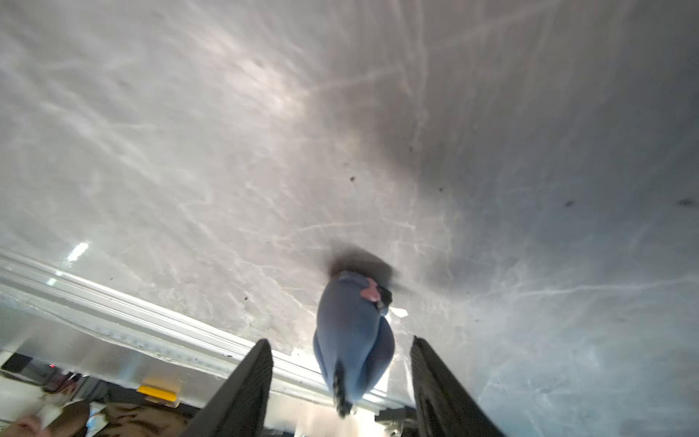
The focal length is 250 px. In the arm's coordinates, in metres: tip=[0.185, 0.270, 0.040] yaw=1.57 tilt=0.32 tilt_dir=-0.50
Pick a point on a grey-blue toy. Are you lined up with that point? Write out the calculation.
Grey-blue toy: pixel (349, 333)
Where the gripper would land: (343, 353)
Error right in the image ≈ 0.001 m
Error up in the image ≈ 0.013 m
Image right, in the arm's axes = (cos(yaw), sin(yaw)) = (cos(1.57), sin(1.57)) = (0.001, 1.000)
Image up, in the arm's axes = (-sin(yaw), cos(yaw)) = (-1.000, 0.001)
Move = error right · image right + error up · image up = 0.001 · (0.001, 1.000) + 0.013 · (-1.000, 0.001) = (-0.013, 0.001) m
New position = tip + move = (0.185, 0.270) + (-0.013, 0.001) = (0.172, 0.271) m
Distance to move = √((-0.013)² + 0.001²) = 0.013 m
Lined up (within 0.02 m)? 0.013 < 0.02, so yes
